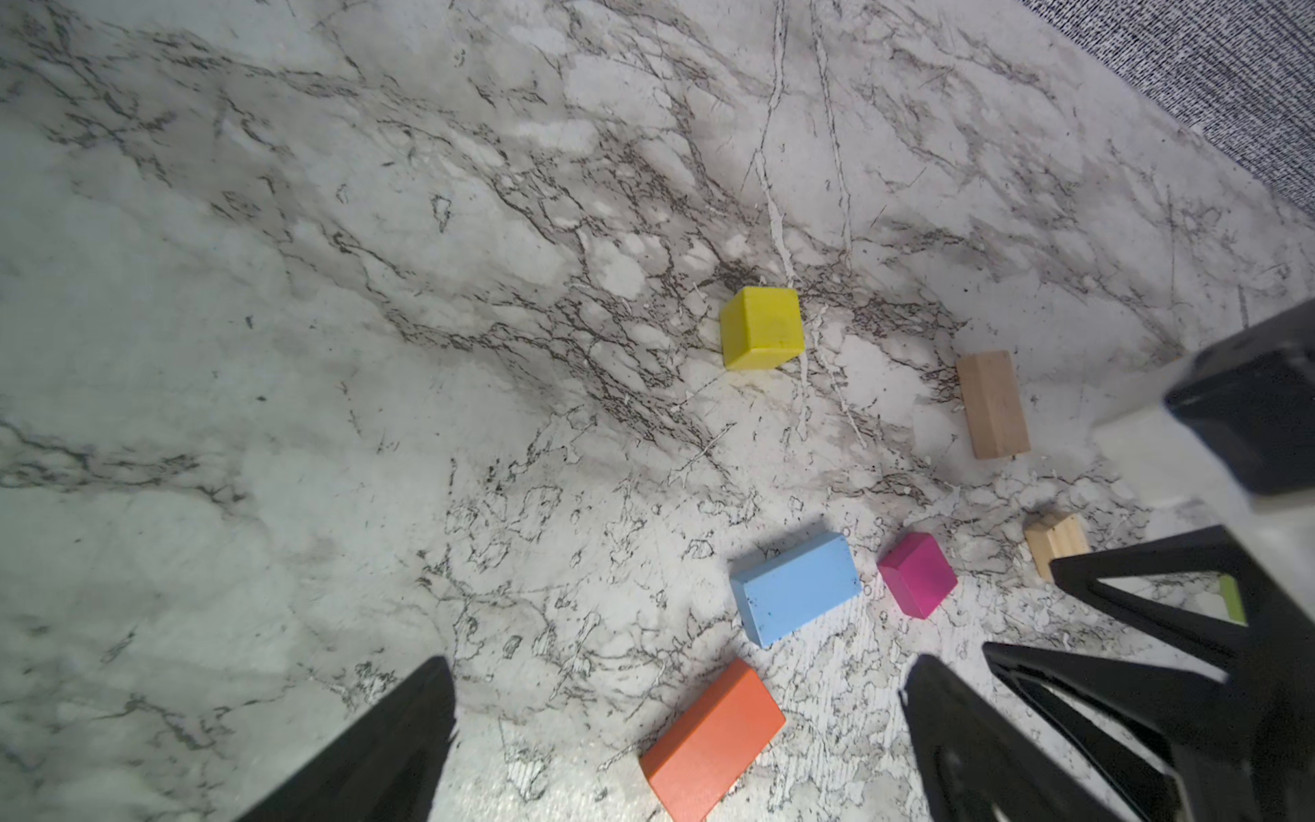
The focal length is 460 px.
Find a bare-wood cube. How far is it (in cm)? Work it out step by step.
Position in the image: (988, 383)
Opposite edges: (965, 410), (1020, 399)
Size in the image = √((1020 - 965)² + (410 - 399)²) = 56 px
Real size ≈ 3.3 cm
Distance = focal length · real size / size in the image = 460 · 3.3 / 56 = 27.1 cm
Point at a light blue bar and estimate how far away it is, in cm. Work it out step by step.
Position in the image: (805, 580)
Opposite edges: (741, 615), (853, 562)
Size in the image = √((853 - 741)² + (615 - 562)²) = 124 px
Real size ≈ 6.2 cm
Distance = focal length · real size / size in the image = 460 · 6.2 / 124 = 23.0 cm
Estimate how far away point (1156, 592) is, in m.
0.315
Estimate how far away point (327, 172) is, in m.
0.195
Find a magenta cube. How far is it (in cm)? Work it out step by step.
Position in the image: (920, 577)
Opposite edges: (891, 591), (946, 559)
Size in the image = √((946 - 891)² + (591 - 559)²) = 64 px
Real size ≈ 3.4 cm
Distance = focal length · real size / size in the image = 460 · 3.4 / 64 = 24.4 cm
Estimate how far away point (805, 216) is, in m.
0.269
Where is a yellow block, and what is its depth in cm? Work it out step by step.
Position in the image: (760, 315)
Opposite edges: (721, 329), (802, 326)
Size in the image = √((802 - 721)² + (329 - 326)²) = 81 px
Real size ≈ 3.9 cm
Distance = focal length · real size / size in the image = 460 · 3.9 / 81 = 22.1 cm
